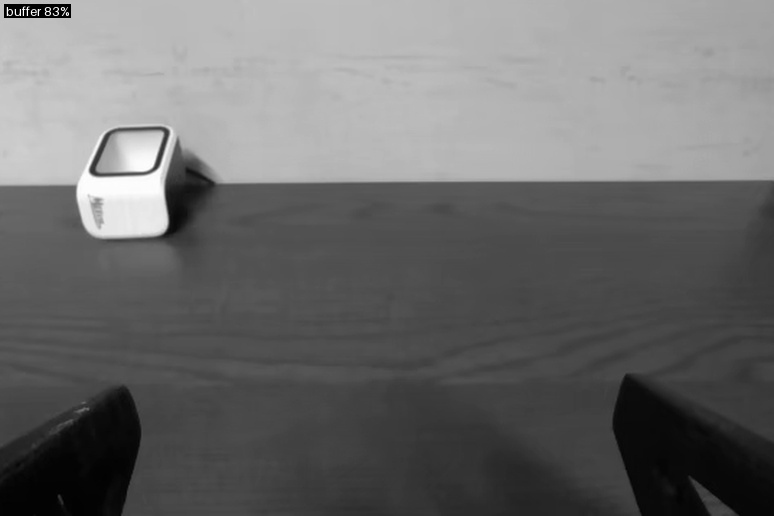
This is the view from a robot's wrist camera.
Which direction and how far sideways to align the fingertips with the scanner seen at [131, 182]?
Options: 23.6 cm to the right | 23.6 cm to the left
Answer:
23.6 cm to the left
